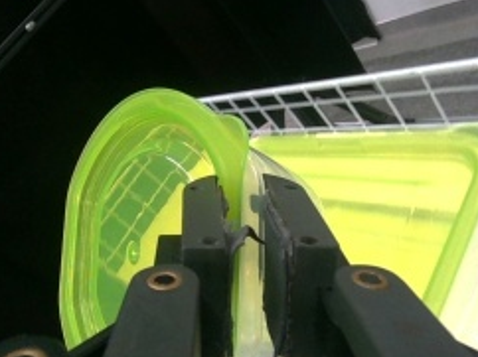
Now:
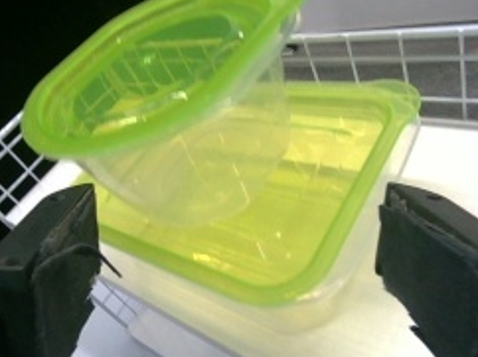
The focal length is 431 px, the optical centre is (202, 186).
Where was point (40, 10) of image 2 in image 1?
[124, 57]
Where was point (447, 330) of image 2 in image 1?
on the gripper
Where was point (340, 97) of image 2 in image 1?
[423, 143]
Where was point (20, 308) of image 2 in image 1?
on the gripper
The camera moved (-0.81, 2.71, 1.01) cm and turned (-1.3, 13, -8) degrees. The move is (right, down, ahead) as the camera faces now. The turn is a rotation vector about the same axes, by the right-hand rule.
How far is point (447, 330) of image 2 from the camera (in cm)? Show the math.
Match in image 1: it moves with the camera, so can't triangulate
Depth ≈ 7.7 cm
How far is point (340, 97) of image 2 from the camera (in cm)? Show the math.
Match in image 1: (423, 143)
Lens distortion: small
Corrected for the turn = (423, 143) rotated by (1.3, -13, 8) degrees = (315, 159)
Shift in y = 159 - 97 = 62 px
Pixels from centre = 159 - 186 = -27 px
Depth = (focal length · move down - pixels from centre · move ahead) / shift = (431 · 2.71 - (-27) · 1.01) / 62 = (1168.01 - (-27.27)) / 62 = 1195.28 / 62 = 19.3 cm
